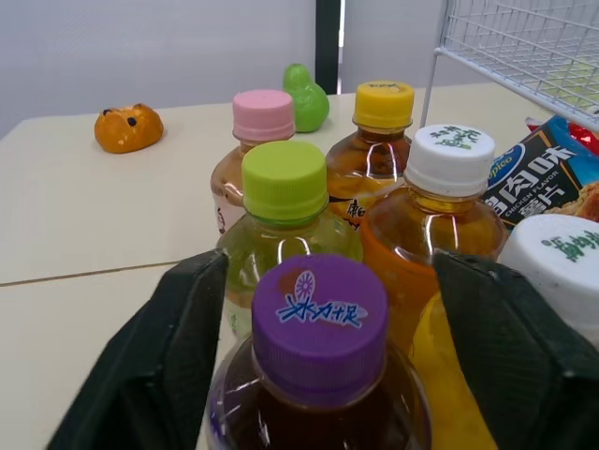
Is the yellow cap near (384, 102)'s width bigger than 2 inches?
no
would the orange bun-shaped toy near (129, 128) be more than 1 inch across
yes
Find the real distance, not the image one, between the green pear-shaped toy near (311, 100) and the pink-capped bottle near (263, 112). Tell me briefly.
Just about 13.6 inches.
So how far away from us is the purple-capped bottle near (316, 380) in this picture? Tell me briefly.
Estimated at 2.7 inches.
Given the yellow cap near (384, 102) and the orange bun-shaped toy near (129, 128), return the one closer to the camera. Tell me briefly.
The yellow cap, I think.
